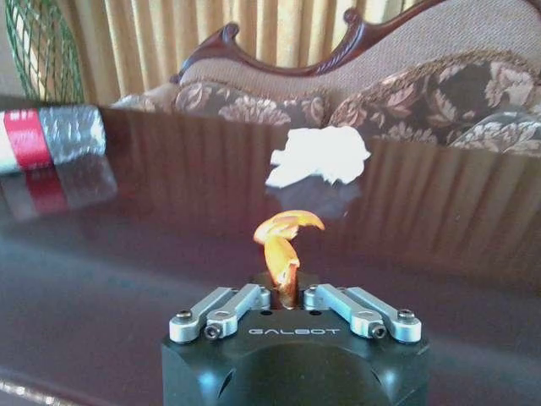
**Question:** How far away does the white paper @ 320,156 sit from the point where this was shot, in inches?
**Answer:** Close to 13.9in.

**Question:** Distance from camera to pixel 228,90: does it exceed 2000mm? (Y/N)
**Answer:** N

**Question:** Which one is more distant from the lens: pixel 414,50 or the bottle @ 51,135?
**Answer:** Pixel 414,50 is further away.

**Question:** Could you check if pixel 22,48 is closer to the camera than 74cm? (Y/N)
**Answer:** N

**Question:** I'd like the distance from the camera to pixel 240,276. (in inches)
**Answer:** 9.7in, roughly.

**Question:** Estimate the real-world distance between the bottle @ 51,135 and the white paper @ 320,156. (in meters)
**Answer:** ~0.298m

